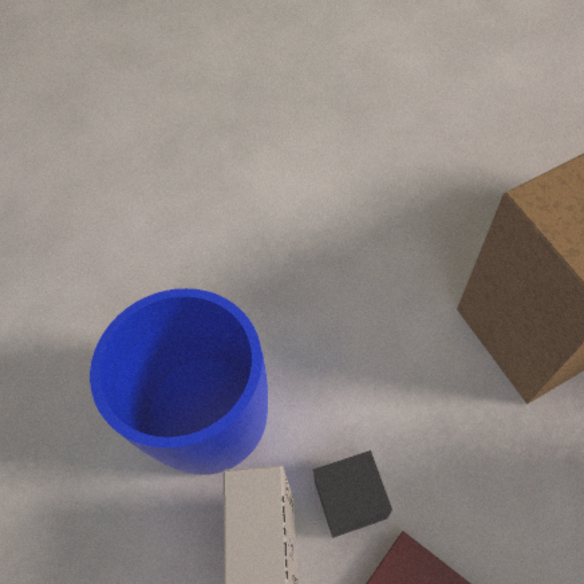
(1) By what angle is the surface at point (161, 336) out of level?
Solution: 87°
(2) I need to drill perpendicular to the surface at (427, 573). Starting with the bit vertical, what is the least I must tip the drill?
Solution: 0°
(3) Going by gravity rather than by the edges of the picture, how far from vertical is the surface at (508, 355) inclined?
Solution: 0°
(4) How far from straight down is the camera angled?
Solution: 29°
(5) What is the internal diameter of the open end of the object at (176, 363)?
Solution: 2.2 in
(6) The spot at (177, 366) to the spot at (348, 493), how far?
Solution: 4.0 in
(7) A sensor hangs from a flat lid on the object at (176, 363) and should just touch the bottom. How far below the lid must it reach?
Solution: 2.3 in
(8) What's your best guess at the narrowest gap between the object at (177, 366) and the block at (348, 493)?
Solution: 1.1 in
